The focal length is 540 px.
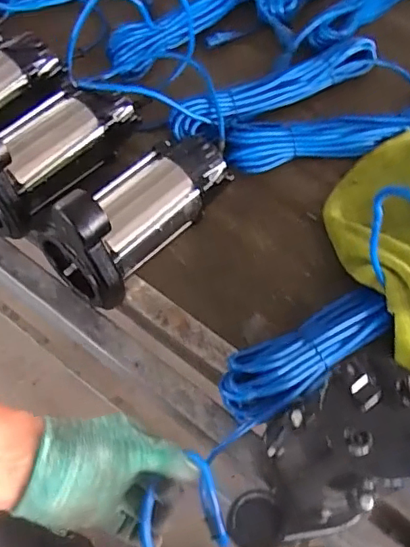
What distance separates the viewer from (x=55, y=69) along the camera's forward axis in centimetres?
78.1

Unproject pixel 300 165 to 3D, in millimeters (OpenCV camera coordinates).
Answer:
(139, -156, 774)

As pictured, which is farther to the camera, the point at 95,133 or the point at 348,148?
the point at 348,148

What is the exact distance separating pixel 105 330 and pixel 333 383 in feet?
1.106

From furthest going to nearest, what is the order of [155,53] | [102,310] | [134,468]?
[155,53]
[102,310]
[134,468]

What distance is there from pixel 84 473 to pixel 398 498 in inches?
13.50

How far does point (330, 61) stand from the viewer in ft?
2.688

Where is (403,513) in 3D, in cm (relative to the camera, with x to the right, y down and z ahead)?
(20.4, 24.7, 56.3)

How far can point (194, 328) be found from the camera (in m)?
0.643

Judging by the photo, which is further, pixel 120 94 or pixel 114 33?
pixel 114 33

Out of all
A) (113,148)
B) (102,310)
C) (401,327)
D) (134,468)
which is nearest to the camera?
(134,468)

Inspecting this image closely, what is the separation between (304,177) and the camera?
770 millimetres

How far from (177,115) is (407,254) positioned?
35.9cm

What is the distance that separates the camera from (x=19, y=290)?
26.22 inches

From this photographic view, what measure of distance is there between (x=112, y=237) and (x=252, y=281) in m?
0.193

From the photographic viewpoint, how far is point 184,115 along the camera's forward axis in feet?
2.431

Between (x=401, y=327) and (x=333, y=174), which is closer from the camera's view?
(x=401, y=327)

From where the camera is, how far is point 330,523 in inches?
20.86

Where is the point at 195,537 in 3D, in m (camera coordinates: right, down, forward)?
(-0.021, 0.589, 1.225)

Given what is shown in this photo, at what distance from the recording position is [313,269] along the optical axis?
0.692 metres

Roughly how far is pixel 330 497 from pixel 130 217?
0.370 meters

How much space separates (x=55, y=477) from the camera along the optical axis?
39.7 cm

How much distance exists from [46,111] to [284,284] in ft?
1.241
